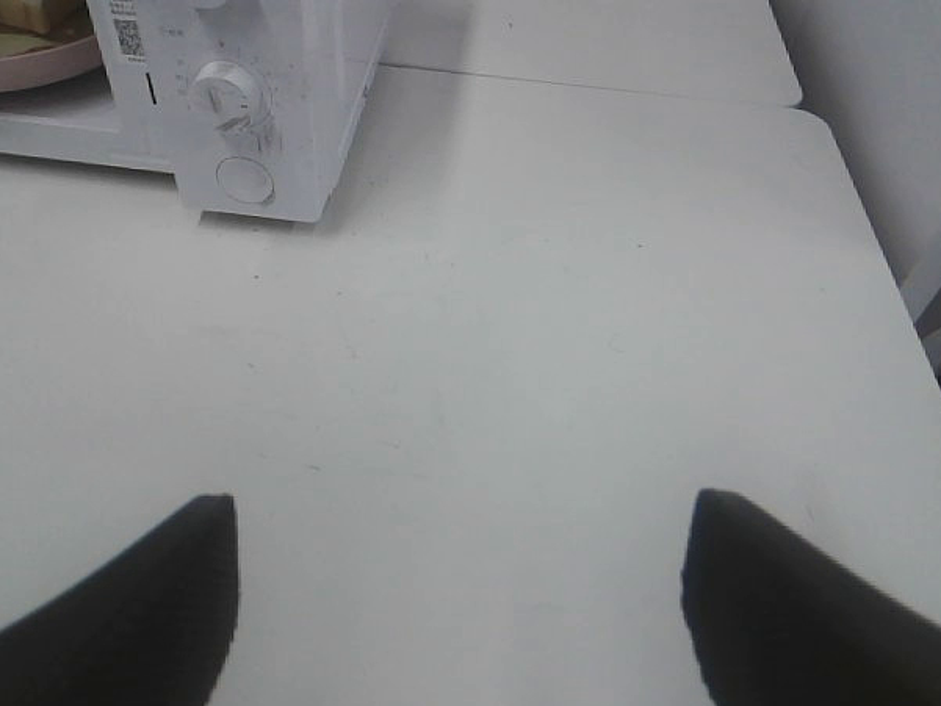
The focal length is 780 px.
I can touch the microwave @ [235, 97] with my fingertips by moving twelve centimetres left, four centimetres up and thirty-six centimetres forward.
